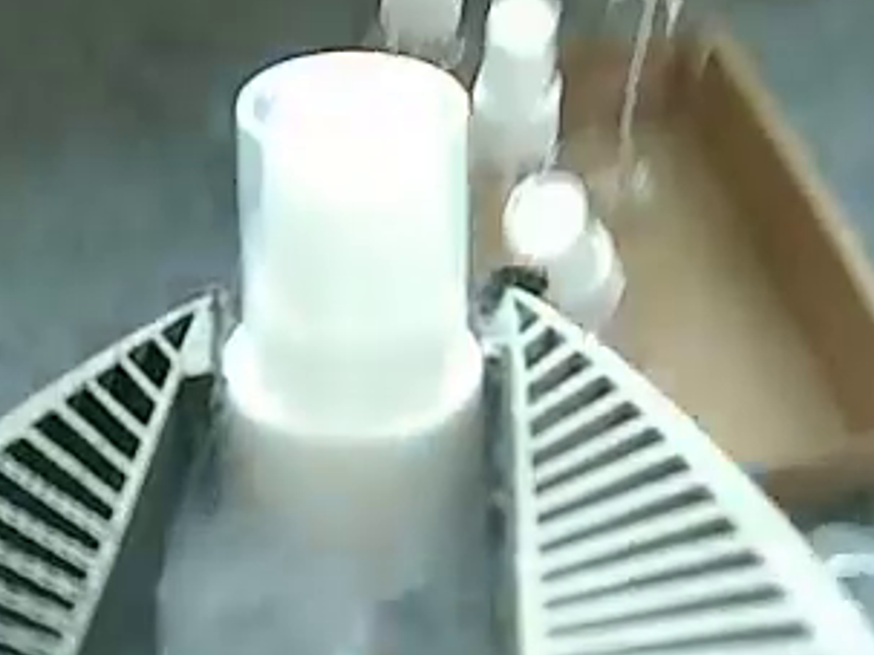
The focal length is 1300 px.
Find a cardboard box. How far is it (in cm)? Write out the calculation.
Location: (762, 318)
Edge pixels: (647, 146), (857, 495)
Apparent size = sqrt((857 - 647)^2 + (495 - 146)^2) = 407 px
Real size ≈ 13.5 cm
Depth = focal length * real size / apparent size = 1300 * 13.5 / 407 = 43.1 cm
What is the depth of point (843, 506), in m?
0.38
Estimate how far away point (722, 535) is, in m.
0.10
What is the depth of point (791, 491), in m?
0.38
